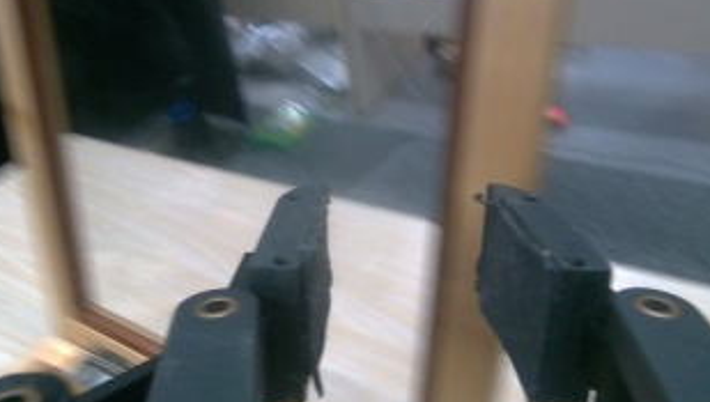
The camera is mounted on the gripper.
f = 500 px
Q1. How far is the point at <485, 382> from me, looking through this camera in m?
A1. 0.13 m

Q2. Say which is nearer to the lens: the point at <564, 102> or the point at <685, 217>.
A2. the point at <685, 217>

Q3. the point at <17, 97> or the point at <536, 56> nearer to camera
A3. the point at <536, 56>

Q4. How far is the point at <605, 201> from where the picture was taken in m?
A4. 1.29 m

